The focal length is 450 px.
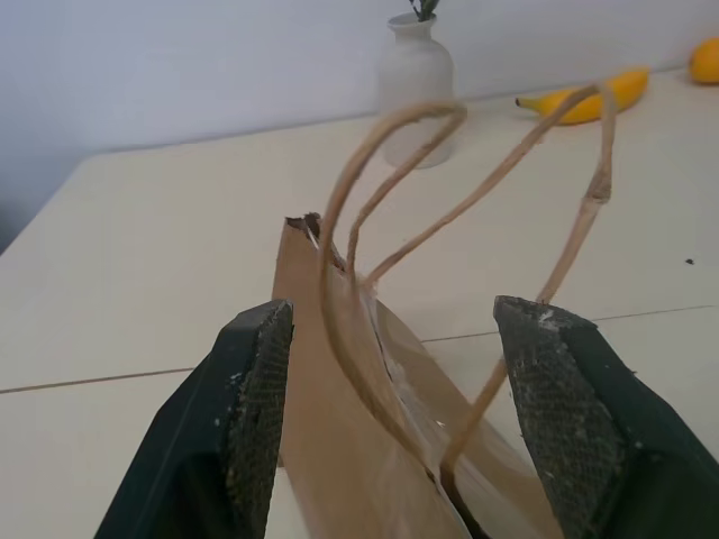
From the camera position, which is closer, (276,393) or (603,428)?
(603,428)

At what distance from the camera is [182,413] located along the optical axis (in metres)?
0.064

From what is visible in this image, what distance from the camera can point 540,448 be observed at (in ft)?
0.263

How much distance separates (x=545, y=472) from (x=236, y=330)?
6.0cm

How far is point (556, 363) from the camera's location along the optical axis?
75 mm

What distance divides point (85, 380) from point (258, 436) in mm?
326

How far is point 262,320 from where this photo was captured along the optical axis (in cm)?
8.3

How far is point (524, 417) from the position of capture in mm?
88

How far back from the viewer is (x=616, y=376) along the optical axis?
0.067m

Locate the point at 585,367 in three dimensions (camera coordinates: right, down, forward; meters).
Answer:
(0.034, 0.015, 0.069)

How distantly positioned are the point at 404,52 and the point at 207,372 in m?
0.438

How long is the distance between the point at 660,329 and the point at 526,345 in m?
0.259

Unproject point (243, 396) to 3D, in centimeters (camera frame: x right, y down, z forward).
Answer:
(-1.8, 1.9, 6.6)

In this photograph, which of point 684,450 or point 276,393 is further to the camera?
point 276,393

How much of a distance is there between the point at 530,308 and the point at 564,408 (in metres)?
0.022

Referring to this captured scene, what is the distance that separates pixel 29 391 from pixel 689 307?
474mm

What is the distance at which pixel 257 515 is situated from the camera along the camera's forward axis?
7.1cm

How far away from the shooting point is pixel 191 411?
0.208ft

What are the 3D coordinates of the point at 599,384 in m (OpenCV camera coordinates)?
(0.035, 0.017, 0.066)

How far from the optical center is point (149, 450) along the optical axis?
0.060m
